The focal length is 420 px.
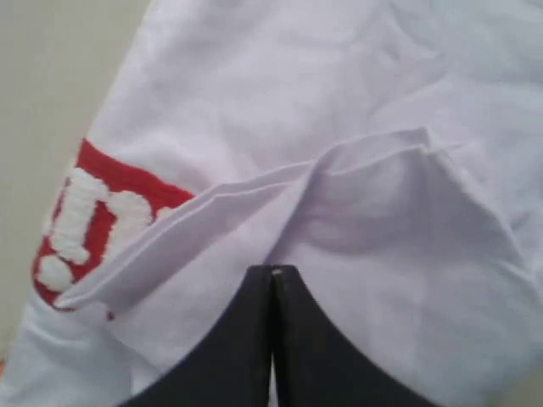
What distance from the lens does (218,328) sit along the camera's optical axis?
0.08 m

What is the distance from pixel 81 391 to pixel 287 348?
0.22m

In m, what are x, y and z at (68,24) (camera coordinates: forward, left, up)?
(0.256, 0.122, 0.097)

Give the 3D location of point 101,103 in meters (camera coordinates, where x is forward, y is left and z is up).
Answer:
(0.243, 0.097, 0.047)

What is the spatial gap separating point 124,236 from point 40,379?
5.47 inches

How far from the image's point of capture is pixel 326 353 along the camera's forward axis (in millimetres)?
74

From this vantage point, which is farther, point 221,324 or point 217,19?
point 217,19

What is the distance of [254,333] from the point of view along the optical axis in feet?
0.26

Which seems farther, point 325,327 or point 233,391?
point 325,327

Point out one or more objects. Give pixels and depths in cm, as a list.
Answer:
- red logo (86, 224): 19.8 cm

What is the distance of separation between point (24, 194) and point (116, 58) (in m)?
0.11

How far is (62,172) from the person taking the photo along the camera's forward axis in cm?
25.6

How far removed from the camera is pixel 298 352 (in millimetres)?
74

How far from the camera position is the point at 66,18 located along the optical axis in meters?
0.26

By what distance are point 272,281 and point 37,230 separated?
0.22 meters

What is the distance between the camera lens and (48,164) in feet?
0.86

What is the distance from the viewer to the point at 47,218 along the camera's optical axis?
259mm
